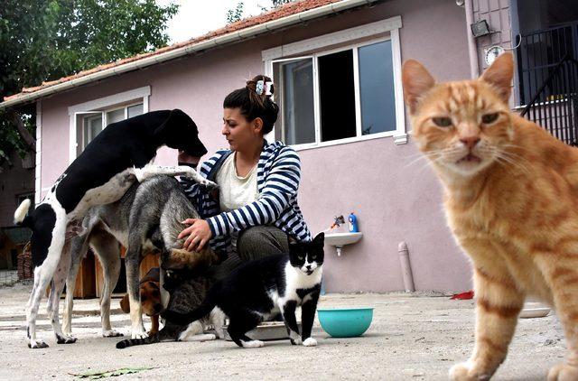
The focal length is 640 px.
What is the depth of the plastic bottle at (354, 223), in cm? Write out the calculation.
Edges: (352, 212), (354, 232)
True size ≈ 27.7 cm
Size in the image = √((354 - 352)² + (232 - 212)²) = 20 px
Depth = focal length · true size / size in the image = 640 · 27.7 / 20 = 886.4 cm
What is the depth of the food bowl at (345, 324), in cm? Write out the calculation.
Edges: (318, 320), (372, 319)
True size ≈ 31.3 cm
Size in the image = √((372 - 318)² + (320 - 319)²) = 54 px
Depth = focal length · true size / size in the image = 640 · 31.3 / 54 = 371.0 cm
